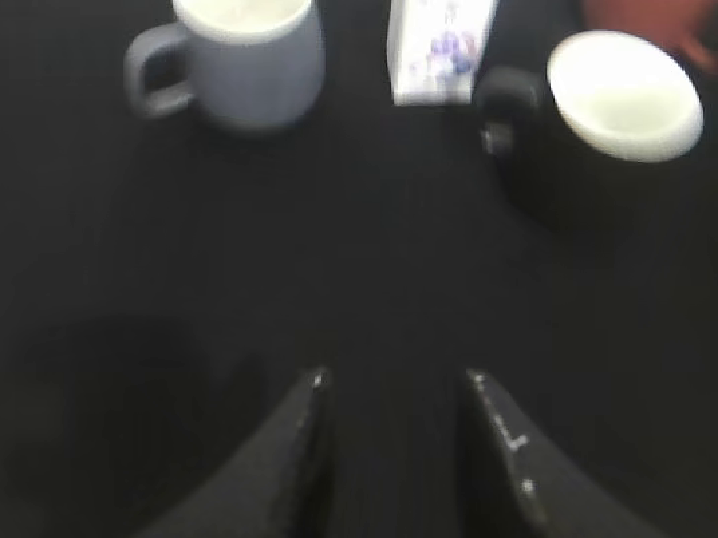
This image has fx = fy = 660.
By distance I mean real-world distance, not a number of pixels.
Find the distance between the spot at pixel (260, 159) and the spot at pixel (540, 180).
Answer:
That's roughly 17.4cm.
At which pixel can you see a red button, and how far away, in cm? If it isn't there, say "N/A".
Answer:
N/A
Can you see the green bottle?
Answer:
No
